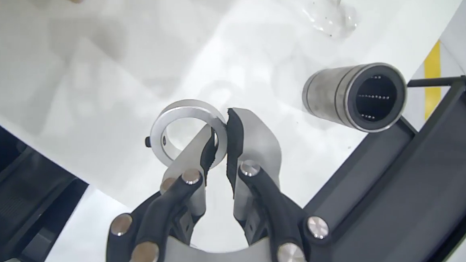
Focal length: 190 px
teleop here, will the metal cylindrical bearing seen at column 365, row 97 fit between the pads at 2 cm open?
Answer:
No.
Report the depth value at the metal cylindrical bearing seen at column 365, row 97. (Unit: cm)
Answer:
15.8 cm.
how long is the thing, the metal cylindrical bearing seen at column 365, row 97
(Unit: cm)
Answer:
8.3 cm.
